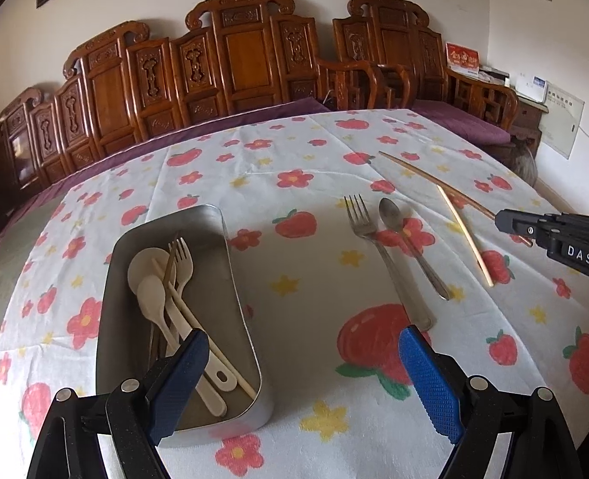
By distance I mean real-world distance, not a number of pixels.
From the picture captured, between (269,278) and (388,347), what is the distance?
12.7 cm

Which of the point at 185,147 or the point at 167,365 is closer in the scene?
the point at 167,365

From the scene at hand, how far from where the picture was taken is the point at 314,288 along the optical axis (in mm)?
239

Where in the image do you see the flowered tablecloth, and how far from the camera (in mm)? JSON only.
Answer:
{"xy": [305, 276], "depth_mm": 250}

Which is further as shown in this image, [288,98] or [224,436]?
[288,98]

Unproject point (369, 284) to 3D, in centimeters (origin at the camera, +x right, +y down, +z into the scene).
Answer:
(6.9, 4.1, 23.6)

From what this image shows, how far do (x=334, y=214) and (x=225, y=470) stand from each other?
0.931 ft

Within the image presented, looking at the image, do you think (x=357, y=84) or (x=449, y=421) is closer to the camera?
(x=449, y=421)

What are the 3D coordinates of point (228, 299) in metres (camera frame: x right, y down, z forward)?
(-0.062, 0.055, 0.237)

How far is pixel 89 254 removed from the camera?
0.310m

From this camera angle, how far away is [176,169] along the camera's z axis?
0.468 m

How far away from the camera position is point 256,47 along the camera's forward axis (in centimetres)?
100.3

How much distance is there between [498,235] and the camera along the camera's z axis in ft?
0.878

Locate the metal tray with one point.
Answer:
[241, 310]

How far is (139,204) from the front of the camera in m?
0.389

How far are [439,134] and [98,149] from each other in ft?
4.721

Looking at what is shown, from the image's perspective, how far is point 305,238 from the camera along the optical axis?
0.288 meters

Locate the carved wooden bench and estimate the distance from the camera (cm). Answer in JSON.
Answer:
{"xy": [237, 65], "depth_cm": 102.6}

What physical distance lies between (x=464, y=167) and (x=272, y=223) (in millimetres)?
365

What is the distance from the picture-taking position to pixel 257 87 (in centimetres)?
109.9
